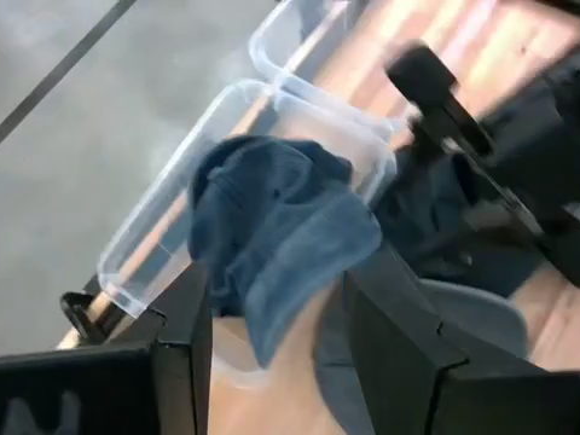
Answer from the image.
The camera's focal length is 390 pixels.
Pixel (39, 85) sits 165 cm from the camera.
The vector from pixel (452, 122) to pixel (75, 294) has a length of 45 cm.
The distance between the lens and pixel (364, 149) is 39 cm.
